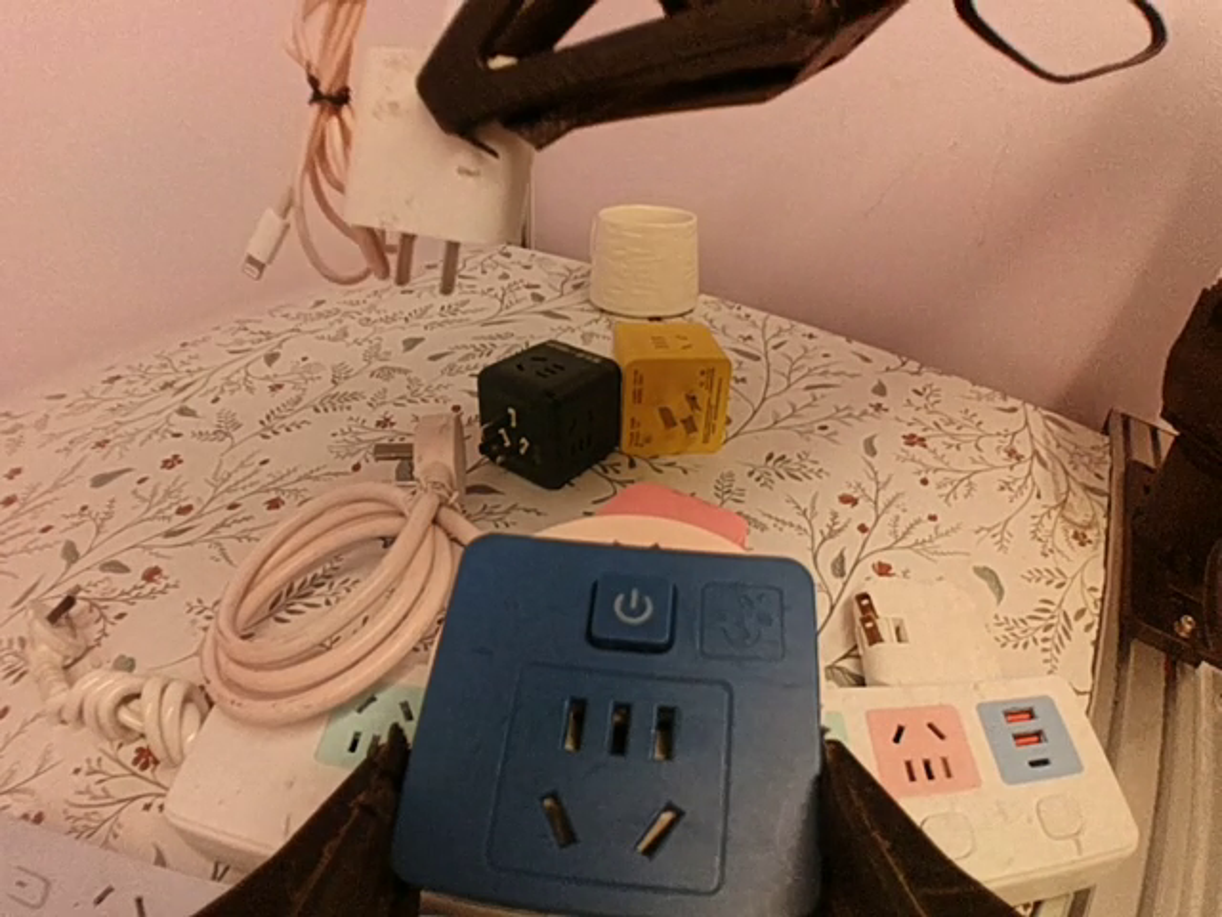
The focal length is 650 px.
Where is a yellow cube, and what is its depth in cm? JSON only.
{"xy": [669, 383], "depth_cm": 34.6}
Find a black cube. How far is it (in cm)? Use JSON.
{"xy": [548, 409], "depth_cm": 31.3}
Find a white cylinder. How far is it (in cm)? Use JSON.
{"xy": [644, 258], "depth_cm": 53.2}
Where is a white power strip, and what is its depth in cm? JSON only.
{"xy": [974, 767], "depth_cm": 16.2}
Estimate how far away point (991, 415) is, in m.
0.435
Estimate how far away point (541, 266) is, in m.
0.705
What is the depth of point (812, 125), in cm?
54.6
